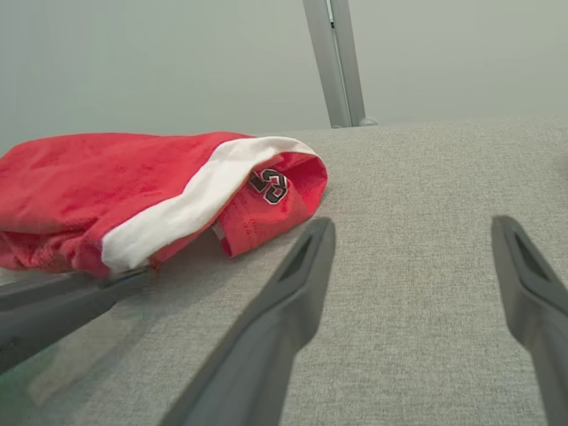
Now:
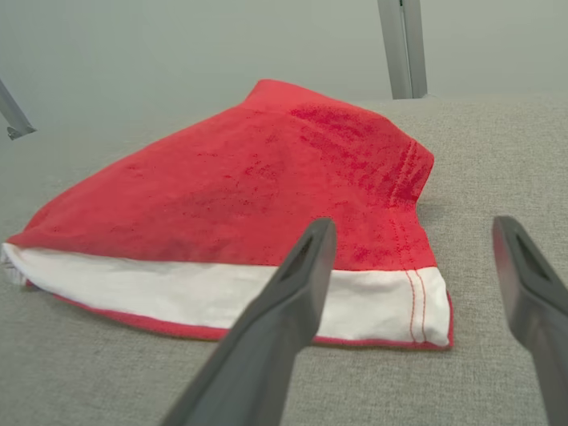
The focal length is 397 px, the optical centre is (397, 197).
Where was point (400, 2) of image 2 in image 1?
[332, 24]
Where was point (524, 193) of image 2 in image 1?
[450, 229]
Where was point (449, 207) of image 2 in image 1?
[374, 249]
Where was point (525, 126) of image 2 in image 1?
[453, 156]
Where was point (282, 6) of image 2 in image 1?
[209, 31]
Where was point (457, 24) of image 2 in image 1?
[390, 49]
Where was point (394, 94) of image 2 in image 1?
[332, 124]
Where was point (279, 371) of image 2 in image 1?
on the gripper
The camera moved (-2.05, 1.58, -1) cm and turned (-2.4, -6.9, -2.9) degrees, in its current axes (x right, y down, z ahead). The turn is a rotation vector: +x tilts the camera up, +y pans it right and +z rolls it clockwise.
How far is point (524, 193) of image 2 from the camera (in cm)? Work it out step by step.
Match in image 1: (450, 229)
Lens distortion: small
With the camera's turn undone = (450, 229) rotated by (2.4, 6.9, 2.9) degrees = (498, 217)
Shift in x = 498 − 524 = -26 px
Pixels from centre = 498 − 397 = 101 px
Depth = (focal length × move right − pixels from centre × move ahead) / shift = (397 × (-2.05) − 101 × (-1)) / (-26) = (-813.85 − (-101)) / (-26) = -712.85 / (-26) = 27.4 cm
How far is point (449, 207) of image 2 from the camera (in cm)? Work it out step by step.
Match in image 1: (374, 249)
Lens distortion: small
With the camera's turn undone = (374, 249) rotated by (2.4, 6.9, 2.9) degrees = (420, 232)
Shift in x = 420 − 449 = -29 px
Pixels from centre = 420 − 397 = 23 px
Depth = (focal length × move right − pixels from centre × move ahead) / shift = (397 × (-2.05) − 23 × (-1)) / (-29) = (-813.85 − (-23)) / (-29) = -790.85 / (-29) = 27.3 cm
